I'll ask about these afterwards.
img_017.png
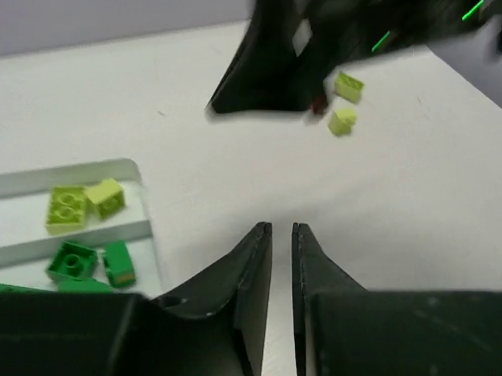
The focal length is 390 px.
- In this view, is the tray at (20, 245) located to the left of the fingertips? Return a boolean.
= true
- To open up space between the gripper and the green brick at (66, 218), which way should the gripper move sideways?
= right
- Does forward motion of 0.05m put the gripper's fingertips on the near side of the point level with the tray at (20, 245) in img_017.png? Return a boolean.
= true
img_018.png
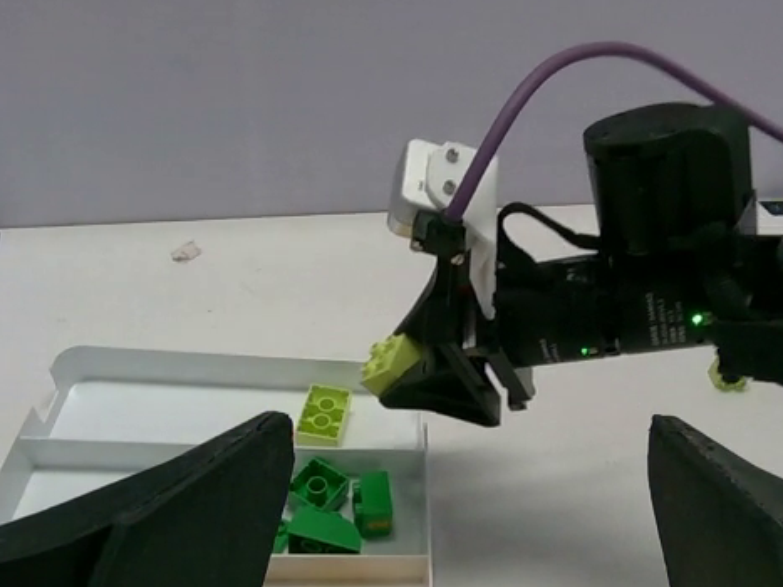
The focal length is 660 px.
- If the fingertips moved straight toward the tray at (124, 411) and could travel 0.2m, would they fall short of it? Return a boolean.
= true
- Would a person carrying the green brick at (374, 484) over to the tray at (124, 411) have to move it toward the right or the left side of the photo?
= left
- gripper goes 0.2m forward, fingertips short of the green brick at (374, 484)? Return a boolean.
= false
